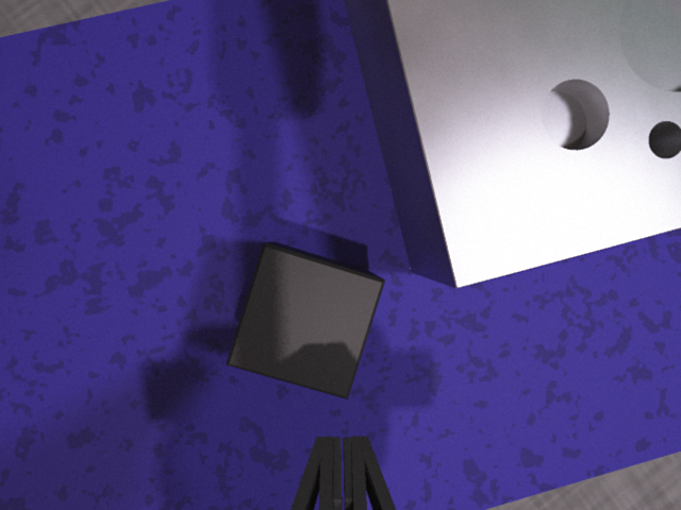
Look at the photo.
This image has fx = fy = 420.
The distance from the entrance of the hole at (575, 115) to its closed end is 13 millimetres.
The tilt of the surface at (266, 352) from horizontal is 0 deg.
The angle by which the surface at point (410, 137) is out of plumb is 0 deg.
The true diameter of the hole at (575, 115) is 26 millimetres.
